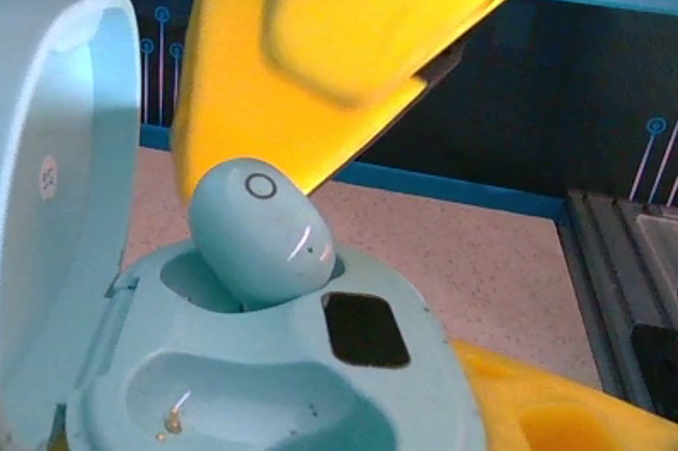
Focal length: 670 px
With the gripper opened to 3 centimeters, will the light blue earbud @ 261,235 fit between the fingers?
yes
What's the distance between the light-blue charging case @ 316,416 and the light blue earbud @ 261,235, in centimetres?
2.2 centimeters
